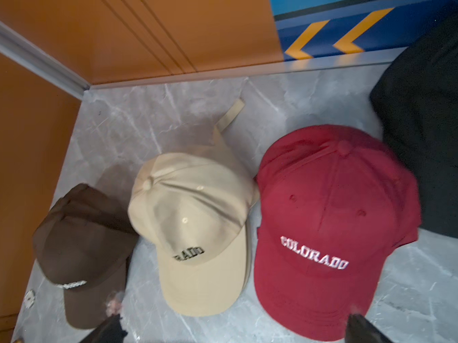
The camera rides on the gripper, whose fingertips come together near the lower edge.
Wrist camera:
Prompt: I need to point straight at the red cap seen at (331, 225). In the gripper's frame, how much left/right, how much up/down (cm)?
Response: Right 9.8 centimeters / down 4.0 centimeters.

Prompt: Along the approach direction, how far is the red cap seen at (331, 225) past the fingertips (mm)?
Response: 136 millimeters.

